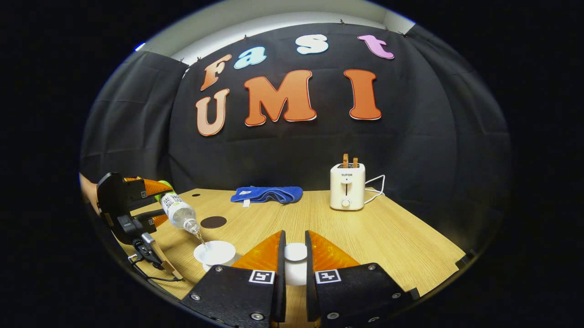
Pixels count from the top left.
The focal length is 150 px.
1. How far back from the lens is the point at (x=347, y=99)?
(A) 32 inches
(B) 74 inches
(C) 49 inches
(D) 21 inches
(D) 21 inches
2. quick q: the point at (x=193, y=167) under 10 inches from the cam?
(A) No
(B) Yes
(A) No
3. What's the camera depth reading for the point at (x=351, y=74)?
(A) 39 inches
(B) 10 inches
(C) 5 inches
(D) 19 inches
(D) 19 inches
